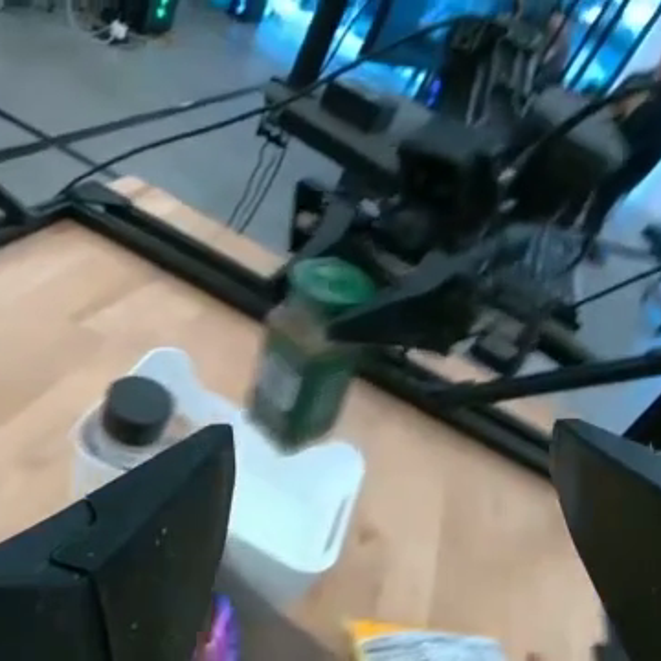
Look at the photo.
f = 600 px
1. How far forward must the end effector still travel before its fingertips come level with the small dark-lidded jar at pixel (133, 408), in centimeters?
24.3
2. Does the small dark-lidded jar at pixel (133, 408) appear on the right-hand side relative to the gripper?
no
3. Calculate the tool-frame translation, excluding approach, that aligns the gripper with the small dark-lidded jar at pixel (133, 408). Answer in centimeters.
left: 13.8 and down: 11.6
